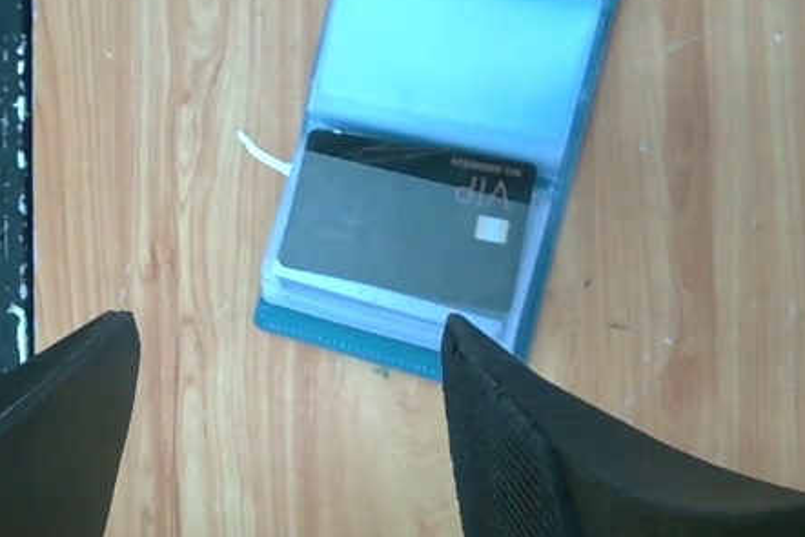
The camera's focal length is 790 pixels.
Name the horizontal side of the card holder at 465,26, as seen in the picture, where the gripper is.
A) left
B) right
A)
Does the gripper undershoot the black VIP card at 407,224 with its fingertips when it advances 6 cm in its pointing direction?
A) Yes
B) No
A)
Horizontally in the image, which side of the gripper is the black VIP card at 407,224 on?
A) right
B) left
A)
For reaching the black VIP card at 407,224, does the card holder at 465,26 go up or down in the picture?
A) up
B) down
B)
